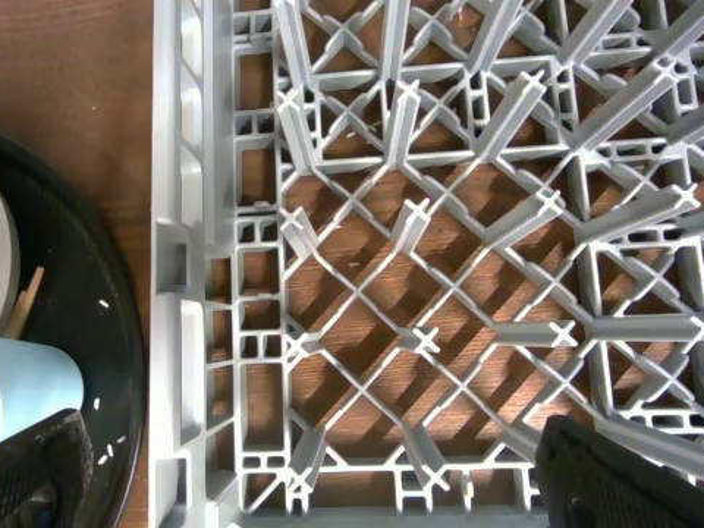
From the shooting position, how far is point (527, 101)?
0.23 meters

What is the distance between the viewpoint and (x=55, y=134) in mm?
317

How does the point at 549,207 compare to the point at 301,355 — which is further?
the point at 301,355

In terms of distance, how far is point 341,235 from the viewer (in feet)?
0.98

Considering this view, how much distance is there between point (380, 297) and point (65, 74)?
0.28 metres

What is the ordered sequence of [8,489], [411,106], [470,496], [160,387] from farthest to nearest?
[470,496] → [411,106] → [160,387] → [8,489]

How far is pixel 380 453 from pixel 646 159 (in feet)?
0.76

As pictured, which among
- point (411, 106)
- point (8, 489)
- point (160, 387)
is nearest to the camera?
point (8, 489)

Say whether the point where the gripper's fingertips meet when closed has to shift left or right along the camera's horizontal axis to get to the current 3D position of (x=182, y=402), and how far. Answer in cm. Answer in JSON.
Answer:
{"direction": "left", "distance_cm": 7.0}

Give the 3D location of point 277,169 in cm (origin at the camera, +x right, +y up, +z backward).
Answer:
(-4.6, 5.9, -29.3)

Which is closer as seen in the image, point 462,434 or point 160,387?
point 160,387

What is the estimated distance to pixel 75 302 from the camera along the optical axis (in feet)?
0.97

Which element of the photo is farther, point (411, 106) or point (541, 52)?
point (541, 52)

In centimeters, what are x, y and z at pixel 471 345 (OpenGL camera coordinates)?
(7.0, -4.8, -29.0)

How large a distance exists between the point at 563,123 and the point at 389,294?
149mm

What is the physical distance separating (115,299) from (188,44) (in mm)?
163

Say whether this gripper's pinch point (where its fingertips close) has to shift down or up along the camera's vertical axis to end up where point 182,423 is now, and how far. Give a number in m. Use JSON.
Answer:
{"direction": "down", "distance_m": 0.038}

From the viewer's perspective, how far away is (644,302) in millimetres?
285

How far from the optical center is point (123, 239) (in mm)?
304

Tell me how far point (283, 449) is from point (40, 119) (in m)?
0.28

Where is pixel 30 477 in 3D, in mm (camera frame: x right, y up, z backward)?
(-52, -34, -72)

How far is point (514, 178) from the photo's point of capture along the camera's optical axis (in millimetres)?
294

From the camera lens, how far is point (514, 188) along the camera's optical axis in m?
0.30

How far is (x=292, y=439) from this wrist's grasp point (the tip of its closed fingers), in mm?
200

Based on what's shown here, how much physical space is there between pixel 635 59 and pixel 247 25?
0.24 meters

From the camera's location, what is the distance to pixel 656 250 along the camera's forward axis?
286 mm

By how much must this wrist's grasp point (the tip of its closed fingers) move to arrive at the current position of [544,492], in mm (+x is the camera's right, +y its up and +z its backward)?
(46, -11, -3)
